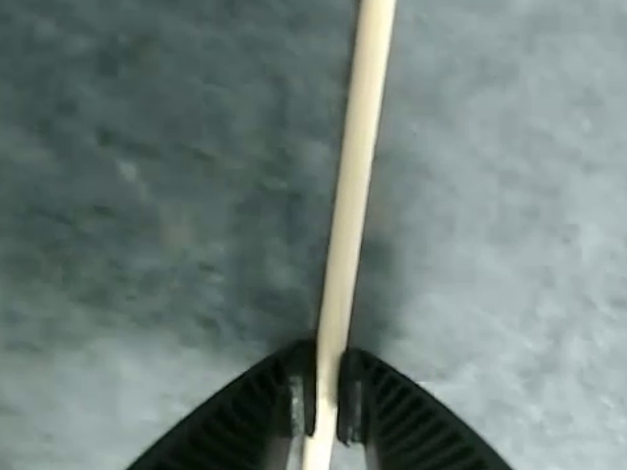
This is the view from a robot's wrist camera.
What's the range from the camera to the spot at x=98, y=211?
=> 11.1 cm
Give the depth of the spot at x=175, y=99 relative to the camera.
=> 10.6 cm
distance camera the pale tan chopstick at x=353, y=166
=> 10.6 cm
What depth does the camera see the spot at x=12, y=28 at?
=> 10.4 cm
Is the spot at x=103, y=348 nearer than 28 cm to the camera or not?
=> Yes
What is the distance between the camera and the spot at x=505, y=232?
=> 11.1 cm
